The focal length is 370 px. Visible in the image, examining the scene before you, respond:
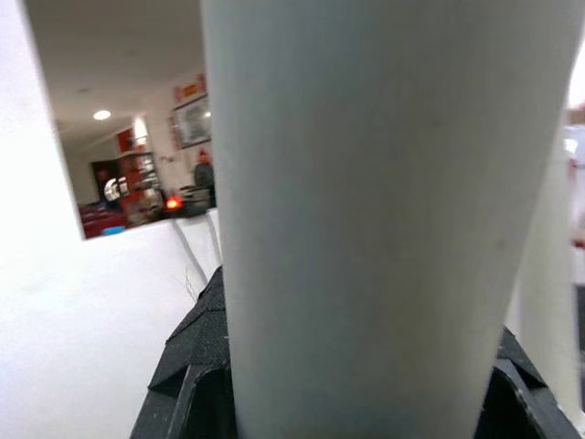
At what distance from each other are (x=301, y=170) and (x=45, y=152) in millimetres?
1035

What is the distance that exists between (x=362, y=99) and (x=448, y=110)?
11 mm

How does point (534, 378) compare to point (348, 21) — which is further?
point (534, 378)

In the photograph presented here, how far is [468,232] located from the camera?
0.166ft

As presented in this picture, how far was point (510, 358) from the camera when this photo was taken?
68 millimetres

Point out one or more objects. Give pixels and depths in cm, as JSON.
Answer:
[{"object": "leg", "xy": [366, 219], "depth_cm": 5.0}]

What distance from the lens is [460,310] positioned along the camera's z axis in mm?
54

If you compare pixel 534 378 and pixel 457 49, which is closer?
pixel 457 49

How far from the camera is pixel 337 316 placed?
54 millimetres

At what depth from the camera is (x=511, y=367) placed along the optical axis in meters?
0.07

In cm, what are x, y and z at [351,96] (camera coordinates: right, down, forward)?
(0.7, -1.5, 4.6)

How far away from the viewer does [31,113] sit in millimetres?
851

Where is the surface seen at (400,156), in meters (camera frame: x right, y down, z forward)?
(0.014, -0.007, 0.047)

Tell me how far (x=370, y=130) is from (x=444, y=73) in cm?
1.1

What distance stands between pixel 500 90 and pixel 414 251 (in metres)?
0.02

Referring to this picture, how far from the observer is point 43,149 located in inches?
34.61

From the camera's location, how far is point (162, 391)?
6.2 cm
